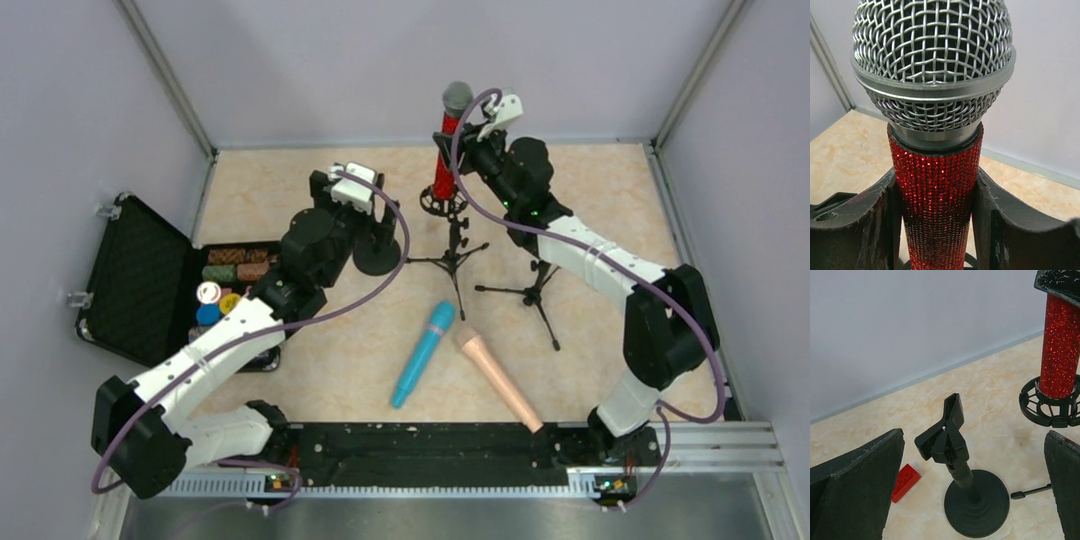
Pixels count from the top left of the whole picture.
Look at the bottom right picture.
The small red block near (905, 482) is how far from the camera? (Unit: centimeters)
45.0 cm.
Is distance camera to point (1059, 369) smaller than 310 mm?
Yep.
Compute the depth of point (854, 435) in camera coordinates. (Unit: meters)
0.571 m.
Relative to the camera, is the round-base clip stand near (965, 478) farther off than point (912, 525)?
Nope.
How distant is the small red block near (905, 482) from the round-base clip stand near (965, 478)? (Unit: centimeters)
18.5 cm.
